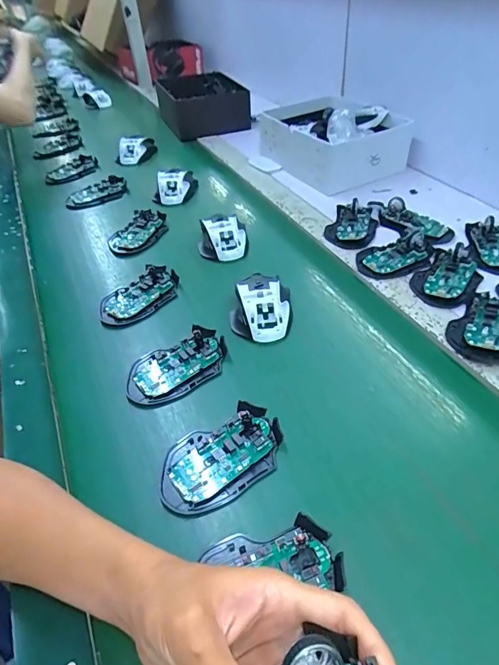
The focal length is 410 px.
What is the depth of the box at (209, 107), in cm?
107.0
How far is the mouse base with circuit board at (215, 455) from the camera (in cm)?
36.8
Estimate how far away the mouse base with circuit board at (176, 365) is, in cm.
45.1
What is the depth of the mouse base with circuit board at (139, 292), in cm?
54.5
